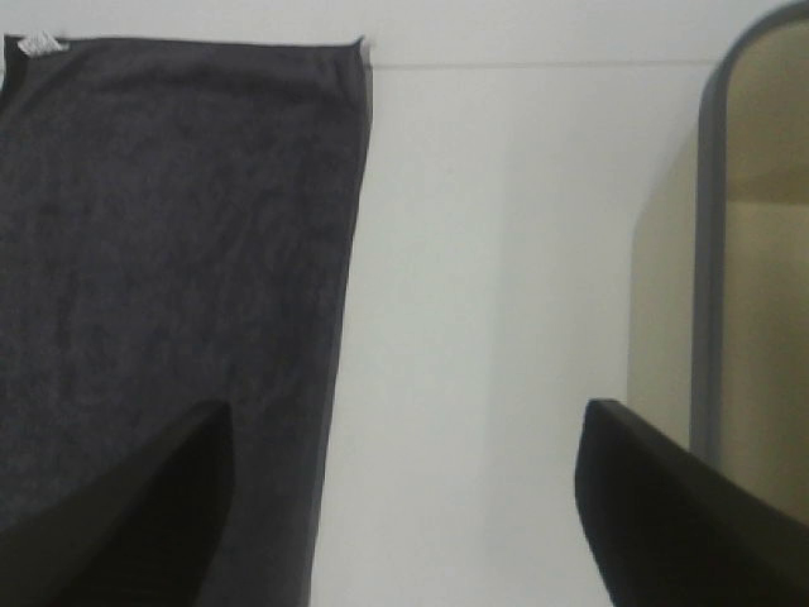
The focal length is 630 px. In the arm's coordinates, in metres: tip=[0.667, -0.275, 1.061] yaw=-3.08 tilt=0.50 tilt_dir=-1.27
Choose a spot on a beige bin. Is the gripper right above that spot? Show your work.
Beige bin: at (759, 253)
Where the gripper would land: (452, 379)
Gap right in the image ~ 0.208 m
Gap up in the image ~ 0.087 m
Image right, in the arm's axes = (cos(yaw), sin(yaw)) = (cos(-3.08), sin(-3.08)) = (-0.998, -0.062)
Image up, in the arm's axes = (-sin(yaw), cos(yaw)) = (0.062, -0.998)
Move = gap right * image right + gap up * image up = 0.208 * (-0.998, -0.062) + 0.087 * (0.062, -0.998) = (-0.202, -0.100) m
Target = tip + move = (0.667, -0.275) + (-0.202, -0.100) = (0.465, -0.375) m
Distance to move = sqrt((-0.202)**2 + (-0.100)**2) = 0.225 m
Lined up (within 0.02 m)? 0.225 >= 0.02, so no
